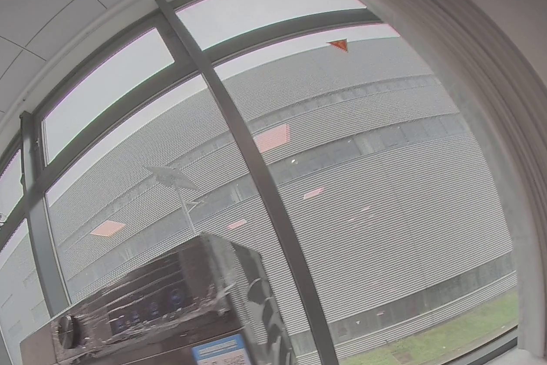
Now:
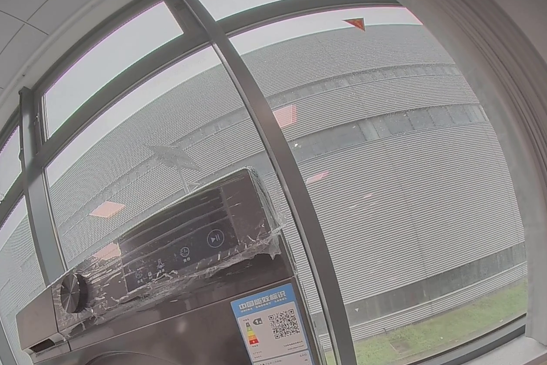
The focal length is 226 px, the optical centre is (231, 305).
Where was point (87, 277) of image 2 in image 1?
[79, 318]
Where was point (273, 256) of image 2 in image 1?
[222, 313]
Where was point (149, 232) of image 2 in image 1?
[127, 287]
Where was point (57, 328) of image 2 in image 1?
[56, 359]
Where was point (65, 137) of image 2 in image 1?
[64, 162]
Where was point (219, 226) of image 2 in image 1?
[178, 286]
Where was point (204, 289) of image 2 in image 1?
[170, 336]
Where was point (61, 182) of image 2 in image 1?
[61, 202]
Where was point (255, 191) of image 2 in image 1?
[207, 258]
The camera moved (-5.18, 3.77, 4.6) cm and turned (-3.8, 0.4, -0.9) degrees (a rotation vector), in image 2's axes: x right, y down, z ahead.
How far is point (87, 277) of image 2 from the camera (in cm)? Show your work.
Match in image 1: (79, 318)
Lens distortion: too large to triangulate
Depth ≈ 29.0 cm
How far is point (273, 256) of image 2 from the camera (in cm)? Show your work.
Match in image 1: (222, 313)
Lens distortion: small
Without the rotation = (222, 313) rotated by (3.8, -0.4, 0.9) degrees = (220, 298)
Disparity in x = 220 - 273 = -53 px
Pixels from centre = 220 - 231 = -11 px
Depth = (focal length · move right - pixels from centre · move ahead) / disparity = (226 · (-5.18) - (-11) · 4.6) / (-53) = (-1170.68 - (-50.6)) / (-53) = -1120.08 / (-53) = 21.1 cm
